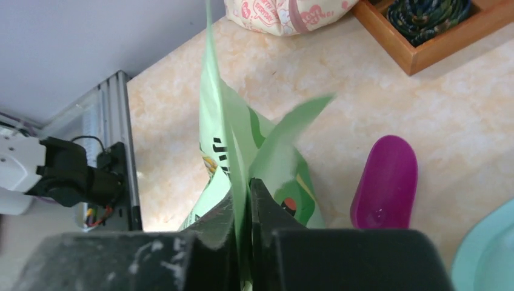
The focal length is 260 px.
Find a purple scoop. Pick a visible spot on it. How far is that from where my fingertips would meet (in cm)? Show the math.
Where the fingertips would meet: pixel (250, 183), depth: about 14.9 cm
Purple scoop: pixel (380, 209), depth: about 29.6 cm
Ahead = object depth - fingertip depth = 29.6 - 14.9 = 14.7 cm
Right of the fingertips: about 14.4 cm
Down from the fingertips: about 5.0 cm
Total distance = sqrt(ahead^2 + right^2 + down^2) = sqrt(14.7^2 + 14.4^2 + 5.0^2) = 21.2 cm
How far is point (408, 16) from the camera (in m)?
0.321
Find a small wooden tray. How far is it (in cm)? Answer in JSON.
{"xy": [491, 12], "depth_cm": 29.6}
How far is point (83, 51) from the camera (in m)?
0.581
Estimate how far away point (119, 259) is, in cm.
3.2
